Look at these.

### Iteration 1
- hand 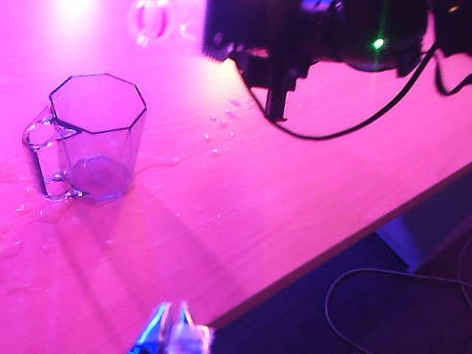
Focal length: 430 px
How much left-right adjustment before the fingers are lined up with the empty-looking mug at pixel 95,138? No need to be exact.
left: 92 mm

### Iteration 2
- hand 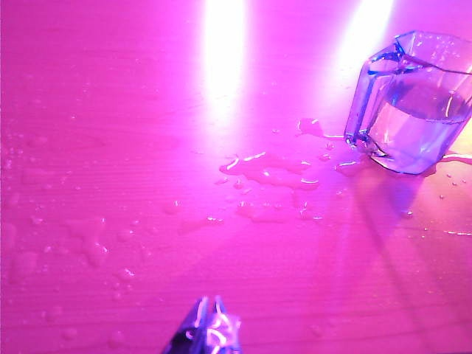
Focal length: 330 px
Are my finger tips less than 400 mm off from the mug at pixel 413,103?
yep

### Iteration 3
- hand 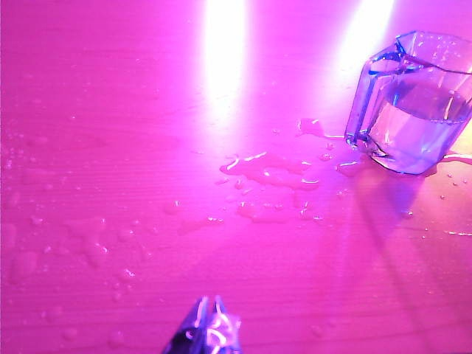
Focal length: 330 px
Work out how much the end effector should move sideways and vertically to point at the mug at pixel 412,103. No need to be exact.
right: 139 mm and up: 3 mm
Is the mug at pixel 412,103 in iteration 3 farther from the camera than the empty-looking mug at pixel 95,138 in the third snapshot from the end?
nope
